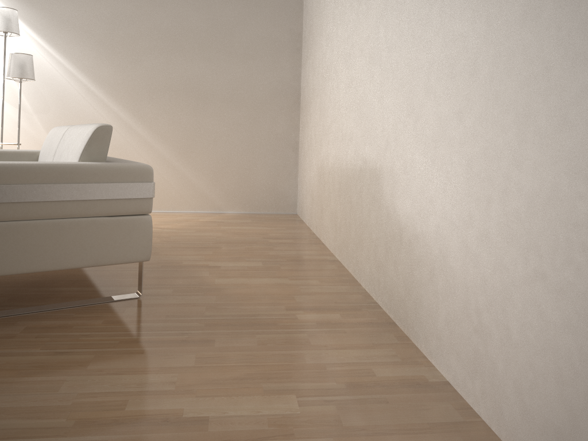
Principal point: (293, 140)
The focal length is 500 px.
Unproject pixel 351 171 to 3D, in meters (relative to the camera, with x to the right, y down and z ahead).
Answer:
(0.31, 0.17, 2.72)

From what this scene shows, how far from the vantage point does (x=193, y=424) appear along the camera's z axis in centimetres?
121

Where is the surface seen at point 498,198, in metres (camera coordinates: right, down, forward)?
(0.50, 0.14, 1.23)

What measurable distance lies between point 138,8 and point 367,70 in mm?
2930

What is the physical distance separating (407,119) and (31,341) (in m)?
1.50

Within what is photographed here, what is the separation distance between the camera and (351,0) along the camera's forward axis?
284cm

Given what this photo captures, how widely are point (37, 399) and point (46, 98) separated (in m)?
3.73

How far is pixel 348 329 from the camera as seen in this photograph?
1849 millimetres

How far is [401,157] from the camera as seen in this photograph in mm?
1929

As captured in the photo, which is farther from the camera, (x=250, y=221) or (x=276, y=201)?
(x=276, y=201)

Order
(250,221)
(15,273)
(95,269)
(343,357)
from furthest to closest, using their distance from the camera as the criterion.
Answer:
(250,221) > (95,269) > (15,273) > (343,357)

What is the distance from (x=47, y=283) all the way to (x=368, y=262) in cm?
148

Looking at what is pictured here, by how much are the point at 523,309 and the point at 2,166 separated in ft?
5.50

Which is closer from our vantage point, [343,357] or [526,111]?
[526,111]

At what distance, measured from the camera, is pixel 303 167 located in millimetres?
4484

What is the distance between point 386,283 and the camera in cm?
207

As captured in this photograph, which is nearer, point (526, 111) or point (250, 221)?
point (526, 111)

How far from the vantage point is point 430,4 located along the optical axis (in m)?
1.69

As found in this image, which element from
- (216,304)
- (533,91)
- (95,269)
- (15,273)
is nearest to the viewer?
(533,91)

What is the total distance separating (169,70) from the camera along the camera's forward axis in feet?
15.3

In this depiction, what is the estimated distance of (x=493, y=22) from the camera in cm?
128

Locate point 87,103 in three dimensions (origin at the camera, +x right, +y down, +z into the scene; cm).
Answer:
(-187, -33, 456)

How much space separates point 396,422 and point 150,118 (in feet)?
12.6
